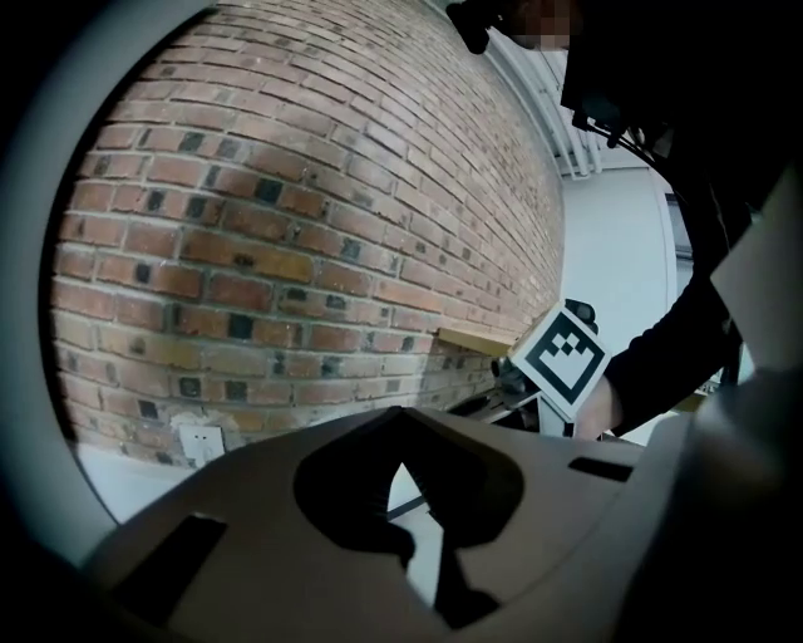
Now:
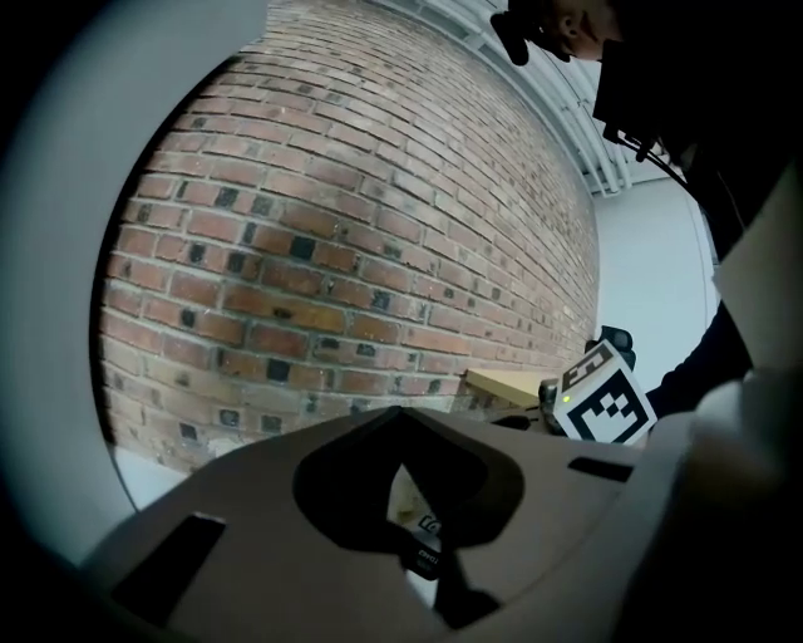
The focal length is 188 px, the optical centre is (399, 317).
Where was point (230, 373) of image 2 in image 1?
[188, 333]
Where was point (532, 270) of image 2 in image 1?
[501, 236]
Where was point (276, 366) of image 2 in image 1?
[238, 321]
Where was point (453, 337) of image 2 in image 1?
[425, 293]
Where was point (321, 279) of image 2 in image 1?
[287, 223]
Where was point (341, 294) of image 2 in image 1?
[309, 240]
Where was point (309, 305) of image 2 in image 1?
[273, 251]
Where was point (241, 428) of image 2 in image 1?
[204, 399]
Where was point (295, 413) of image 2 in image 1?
[261, 376]
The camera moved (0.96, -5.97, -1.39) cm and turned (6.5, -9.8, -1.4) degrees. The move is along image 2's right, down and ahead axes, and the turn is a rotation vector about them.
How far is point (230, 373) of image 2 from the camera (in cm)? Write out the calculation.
Same point in image 1: (188, 333)
Lens distortion: too large to triangulate
Estimated depth ≈ 27.6 cm
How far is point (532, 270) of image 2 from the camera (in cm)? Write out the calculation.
Same point in image 1: (501, 236)
Lens distortion: too large to triangulate
Estimated depth ≈ 65.5 cm
